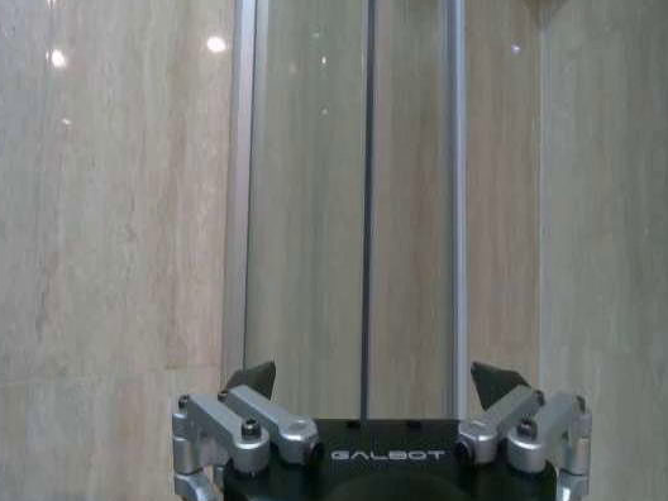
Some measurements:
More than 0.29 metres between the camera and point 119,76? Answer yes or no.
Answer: Yes
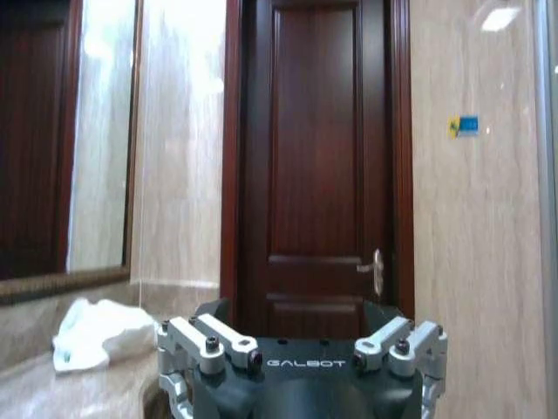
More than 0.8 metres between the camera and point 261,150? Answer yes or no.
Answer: Yes
